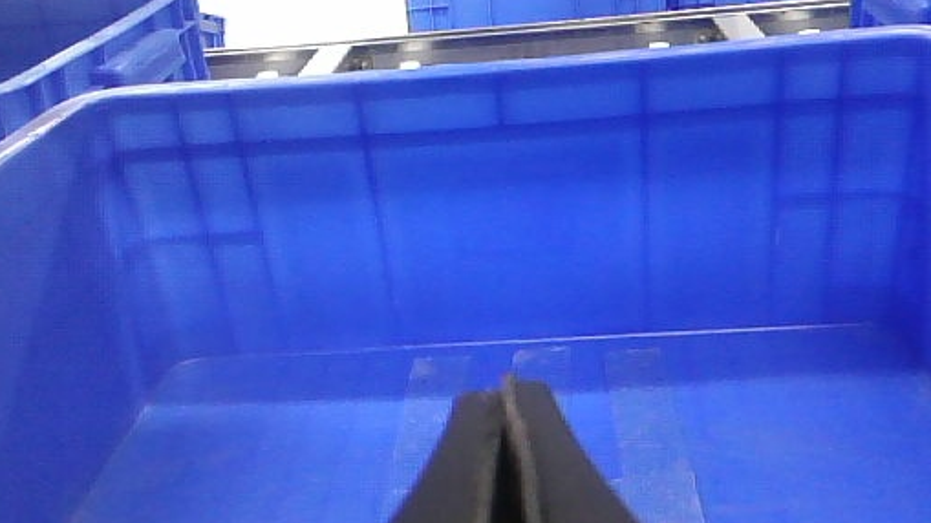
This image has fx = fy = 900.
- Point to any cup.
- I'd need a view that shows the cup, and this one doesn't.
- Find any box. Give the pixel, then the depth in centimeters.
- column 492, row 103, 44.0 centimeters
